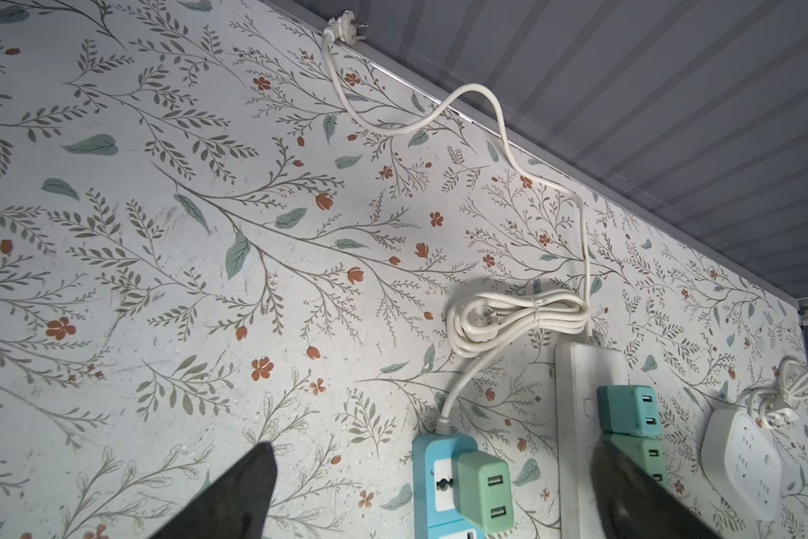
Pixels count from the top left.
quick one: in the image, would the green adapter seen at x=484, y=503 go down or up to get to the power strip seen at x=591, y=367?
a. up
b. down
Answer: a.
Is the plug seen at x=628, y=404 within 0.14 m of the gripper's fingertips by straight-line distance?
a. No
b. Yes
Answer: a.
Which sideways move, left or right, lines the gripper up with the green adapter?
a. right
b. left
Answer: a.
